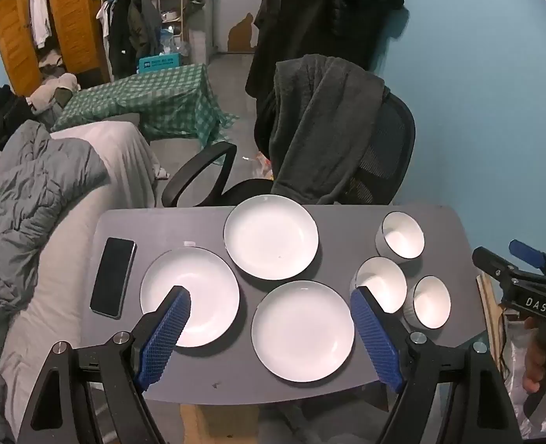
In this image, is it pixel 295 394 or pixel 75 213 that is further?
pixel 75 213

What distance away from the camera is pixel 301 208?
442 mm

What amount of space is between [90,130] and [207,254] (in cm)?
100.5

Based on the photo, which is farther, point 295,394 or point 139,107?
point 139,107

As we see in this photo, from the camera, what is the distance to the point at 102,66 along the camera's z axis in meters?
1.282

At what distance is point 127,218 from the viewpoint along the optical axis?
1.375 feet

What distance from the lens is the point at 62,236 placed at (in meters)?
0.592

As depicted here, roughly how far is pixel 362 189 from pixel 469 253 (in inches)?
14.45

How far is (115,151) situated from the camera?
2.708 ft

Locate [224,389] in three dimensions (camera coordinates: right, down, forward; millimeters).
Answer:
(-75, 261, 304)

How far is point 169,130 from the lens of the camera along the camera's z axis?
4.504 feet

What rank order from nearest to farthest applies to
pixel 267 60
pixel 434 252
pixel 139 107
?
1. pixel 434 252
2. pixel 267 60
3. pixel 139 107

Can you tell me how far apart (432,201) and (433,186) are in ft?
0.166

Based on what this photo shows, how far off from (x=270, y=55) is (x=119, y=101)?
0.953m

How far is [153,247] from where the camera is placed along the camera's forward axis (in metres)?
0.401

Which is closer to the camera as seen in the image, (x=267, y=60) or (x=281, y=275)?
(x=281, y=275)

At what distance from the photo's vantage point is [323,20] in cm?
65.7

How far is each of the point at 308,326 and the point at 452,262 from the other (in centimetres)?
40.0

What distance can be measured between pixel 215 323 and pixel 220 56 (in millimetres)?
2729

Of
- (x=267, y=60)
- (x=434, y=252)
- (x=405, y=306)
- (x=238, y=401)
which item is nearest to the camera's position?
(x=238, y=401)

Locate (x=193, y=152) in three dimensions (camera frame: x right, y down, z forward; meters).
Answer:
(-0.494, -0.432, 1.395)

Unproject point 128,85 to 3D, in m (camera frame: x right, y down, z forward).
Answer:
(-0.954, -0.916, 1.194)

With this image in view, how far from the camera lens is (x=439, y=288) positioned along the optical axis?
380mm
